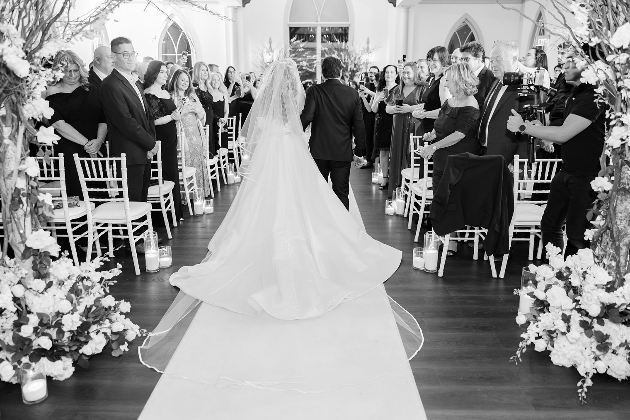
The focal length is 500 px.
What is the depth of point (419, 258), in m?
4.062
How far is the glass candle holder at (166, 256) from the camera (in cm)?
407.0
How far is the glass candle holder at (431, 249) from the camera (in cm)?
401.2
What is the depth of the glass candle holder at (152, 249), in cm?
396.7
